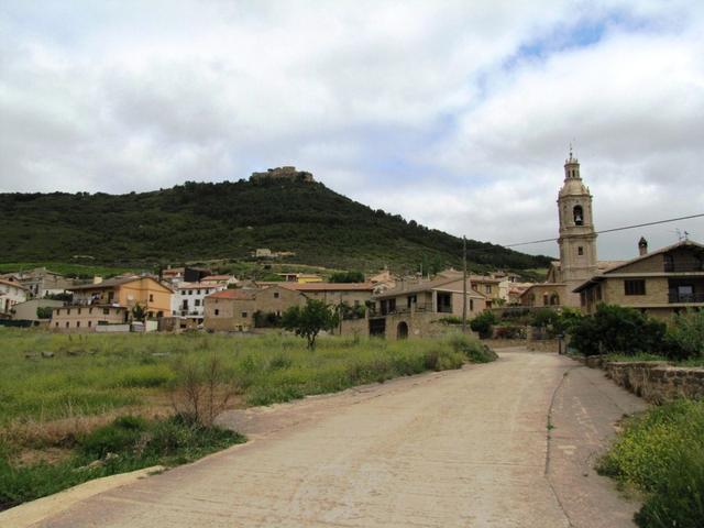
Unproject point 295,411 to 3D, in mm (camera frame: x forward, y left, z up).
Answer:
(12320, 1242, -3243)

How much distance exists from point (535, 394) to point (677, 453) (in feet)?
31.6

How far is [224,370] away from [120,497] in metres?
8.90

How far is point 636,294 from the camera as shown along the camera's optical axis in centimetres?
4300

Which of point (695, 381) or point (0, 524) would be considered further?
point (695, 381)

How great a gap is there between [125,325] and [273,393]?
50814 mm

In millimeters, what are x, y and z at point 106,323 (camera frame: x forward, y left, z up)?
(60750, 26572, -6479)

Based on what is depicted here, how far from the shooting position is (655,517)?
177 inches

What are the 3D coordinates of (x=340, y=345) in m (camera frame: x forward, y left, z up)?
(31.30, 0.64, -4.56)

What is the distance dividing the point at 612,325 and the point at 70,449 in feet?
66.6

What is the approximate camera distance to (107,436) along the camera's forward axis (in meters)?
8.59

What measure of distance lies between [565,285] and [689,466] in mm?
67400

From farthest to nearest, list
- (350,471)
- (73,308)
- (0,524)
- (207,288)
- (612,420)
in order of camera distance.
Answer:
(207,288)
(73,308)
(612,420)
(350,471)
(0,524)

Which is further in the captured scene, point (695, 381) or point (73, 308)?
point (73, 308)

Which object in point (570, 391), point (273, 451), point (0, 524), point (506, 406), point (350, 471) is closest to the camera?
point (0, 524)

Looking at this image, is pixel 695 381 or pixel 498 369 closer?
pixel 695 381

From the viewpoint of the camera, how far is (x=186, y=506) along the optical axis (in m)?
5.65

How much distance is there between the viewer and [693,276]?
141 feet

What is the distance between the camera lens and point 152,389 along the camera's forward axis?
15109 mm

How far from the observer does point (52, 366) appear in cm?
2042

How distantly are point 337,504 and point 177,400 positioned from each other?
704 cm

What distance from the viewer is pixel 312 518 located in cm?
515

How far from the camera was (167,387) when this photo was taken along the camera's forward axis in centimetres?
1334
